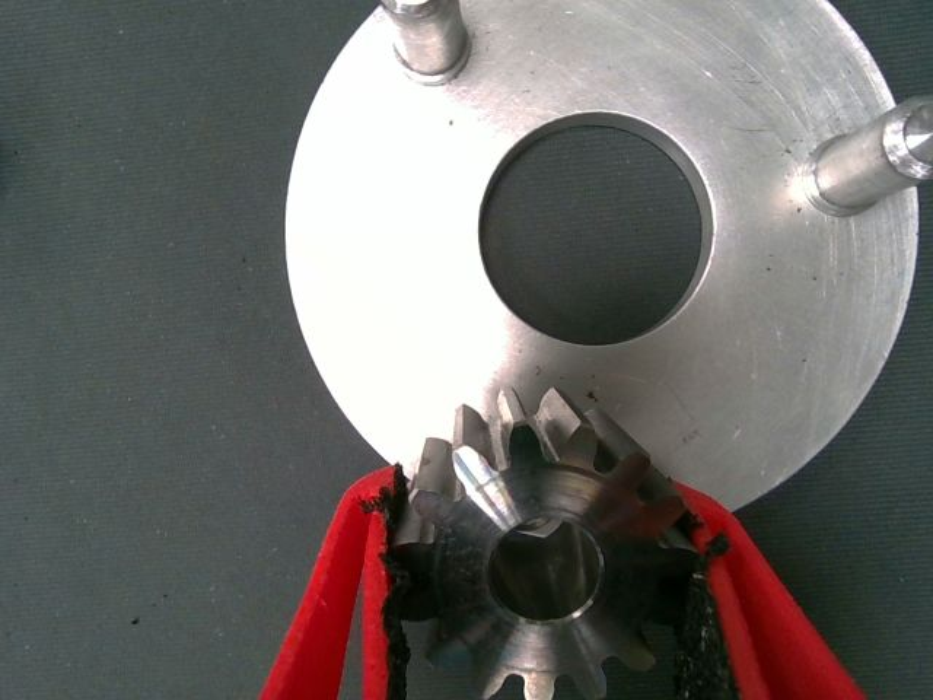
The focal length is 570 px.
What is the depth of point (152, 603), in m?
0.134
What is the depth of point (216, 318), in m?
0.131
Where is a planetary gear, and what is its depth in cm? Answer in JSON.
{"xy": [547, 563], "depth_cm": 7.8}
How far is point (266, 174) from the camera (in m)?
0.129
